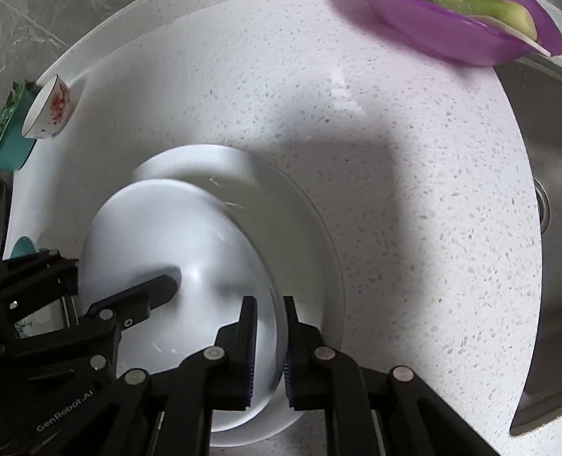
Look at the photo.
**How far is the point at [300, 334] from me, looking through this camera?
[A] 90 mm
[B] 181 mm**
[A]

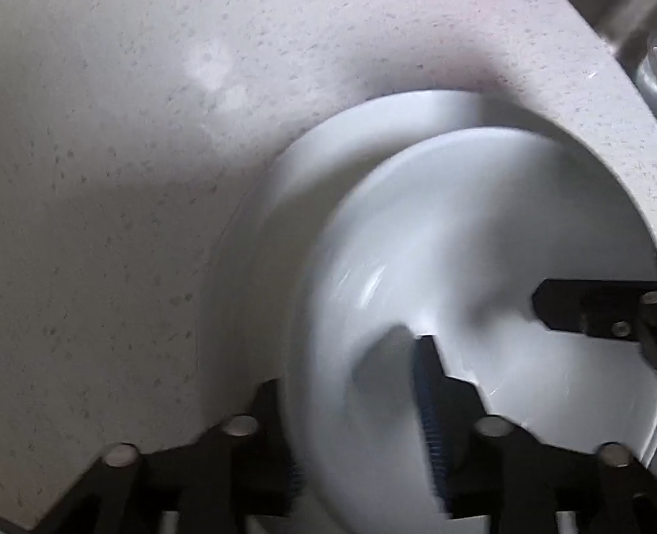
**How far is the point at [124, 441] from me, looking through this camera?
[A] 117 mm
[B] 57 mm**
[A]

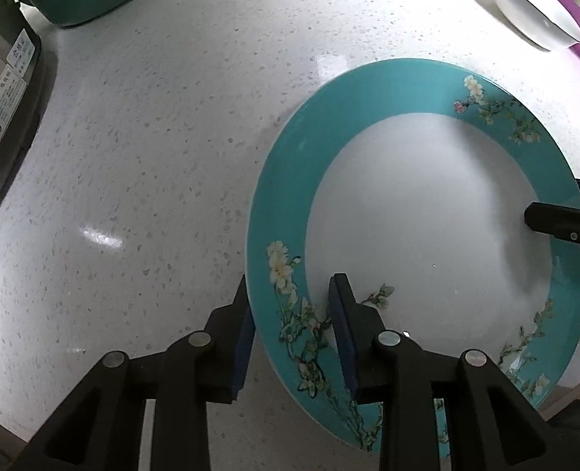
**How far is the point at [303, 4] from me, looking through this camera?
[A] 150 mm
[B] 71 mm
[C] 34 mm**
[A]

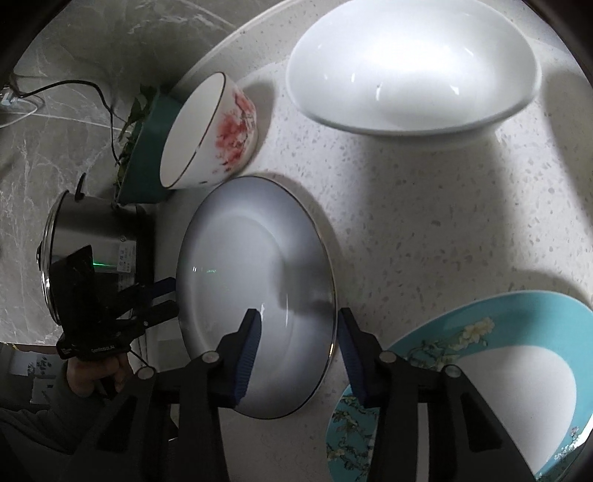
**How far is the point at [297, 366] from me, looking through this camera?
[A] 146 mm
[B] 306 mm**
[A]

